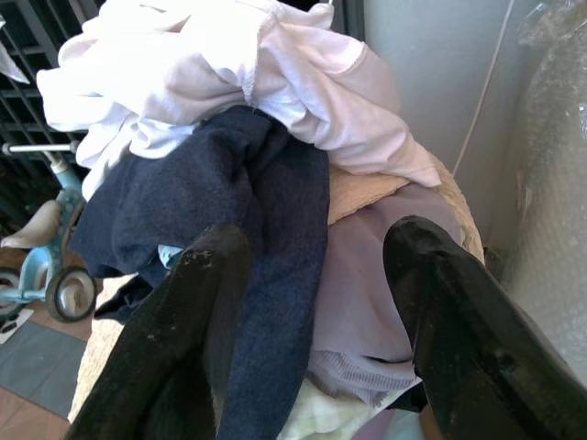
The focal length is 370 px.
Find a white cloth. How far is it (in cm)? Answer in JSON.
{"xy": [153, 66], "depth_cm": 19.6}
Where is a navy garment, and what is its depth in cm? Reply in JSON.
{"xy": [241, 173], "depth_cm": 19.2}
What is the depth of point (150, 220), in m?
0.179
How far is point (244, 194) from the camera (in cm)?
18.3
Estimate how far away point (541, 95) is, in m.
0.328
